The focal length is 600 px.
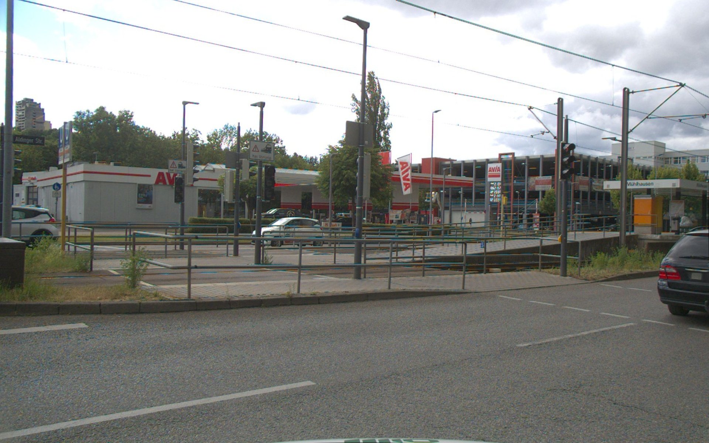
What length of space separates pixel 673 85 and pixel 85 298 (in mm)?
25171

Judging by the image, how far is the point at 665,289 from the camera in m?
9.21

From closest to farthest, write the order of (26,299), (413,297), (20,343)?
(20,343) < (26,299) < (413,297)

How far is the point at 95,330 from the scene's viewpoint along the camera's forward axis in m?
7.22

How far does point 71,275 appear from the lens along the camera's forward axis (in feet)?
41.6

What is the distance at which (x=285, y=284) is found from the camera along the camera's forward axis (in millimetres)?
11284

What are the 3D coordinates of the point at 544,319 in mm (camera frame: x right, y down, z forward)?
(2801, 1467, 9063)

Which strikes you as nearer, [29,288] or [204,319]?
[204,319]

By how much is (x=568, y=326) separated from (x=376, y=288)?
143 inches

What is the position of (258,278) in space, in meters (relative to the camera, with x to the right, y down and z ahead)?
(-2.11, 1.20, 12.36)

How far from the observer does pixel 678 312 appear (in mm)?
9965

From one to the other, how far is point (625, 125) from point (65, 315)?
2543cm

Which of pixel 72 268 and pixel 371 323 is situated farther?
pixel 72 268

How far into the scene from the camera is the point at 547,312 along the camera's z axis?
9.79 metres

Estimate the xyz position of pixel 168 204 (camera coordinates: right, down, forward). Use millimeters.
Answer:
(-15124, -1001, 46950)

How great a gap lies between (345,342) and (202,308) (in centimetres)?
269

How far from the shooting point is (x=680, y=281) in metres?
9.14

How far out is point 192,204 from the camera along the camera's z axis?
48.2 metres

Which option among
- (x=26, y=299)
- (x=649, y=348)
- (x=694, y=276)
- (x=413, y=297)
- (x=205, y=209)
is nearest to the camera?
(x=649, y=348)

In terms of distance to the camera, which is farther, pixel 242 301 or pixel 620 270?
pixel 620 270

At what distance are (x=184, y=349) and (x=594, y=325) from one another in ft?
19.0

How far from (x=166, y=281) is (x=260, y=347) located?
553cm

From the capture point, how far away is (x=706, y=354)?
715 centimetres
